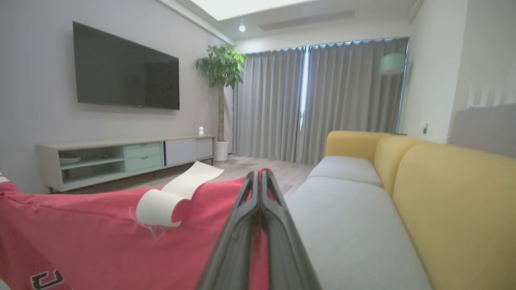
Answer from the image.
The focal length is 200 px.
Prompt: How long would the wall TV at [125, 68] be if I held it up to a ruler? (Unit: feet)
Response: Roughly 3.9 ft.

Prompt: The wall TV at [125, 68]: how wide? (Unit: feet)
Response: Roughly 2.3 ft.

Prompt: Which is farther away in this picture, the potted plant at [221, 68] or the yellow sofa backrest at [455, 205]?
Response: The potted plant.

Prompt: In this image, which is closer: the grey cushions at [354, 225] or the TV console at [121, 158]?
Response: The grey cushions.

Prompt: Report the depth value at the wall TV at [125, 68]. (Unit: feet)
Response: Roughly 6.8 ft.

